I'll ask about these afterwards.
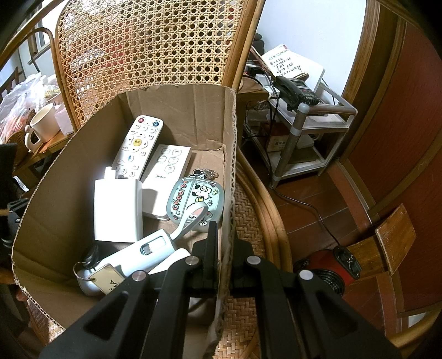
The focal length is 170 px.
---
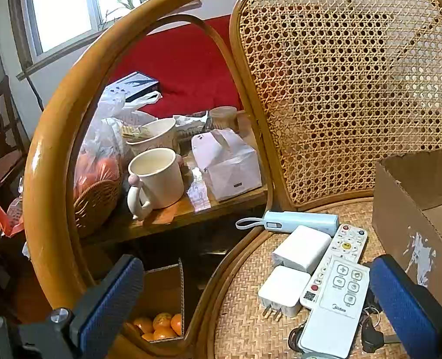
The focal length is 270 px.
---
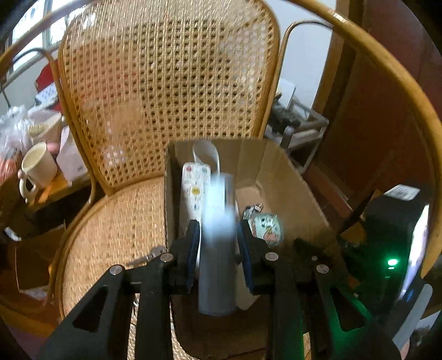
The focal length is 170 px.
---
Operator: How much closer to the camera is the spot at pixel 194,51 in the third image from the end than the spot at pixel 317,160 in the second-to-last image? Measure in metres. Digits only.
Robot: 0.209
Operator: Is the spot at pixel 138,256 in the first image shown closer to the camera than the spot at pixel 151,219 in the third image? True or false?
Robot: True
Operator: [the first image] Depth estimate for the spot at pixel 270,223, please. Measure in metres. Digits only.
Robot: 0.192
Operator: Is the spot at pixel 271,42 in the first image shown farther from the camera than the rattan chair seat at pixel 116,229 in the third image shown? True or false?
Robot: True
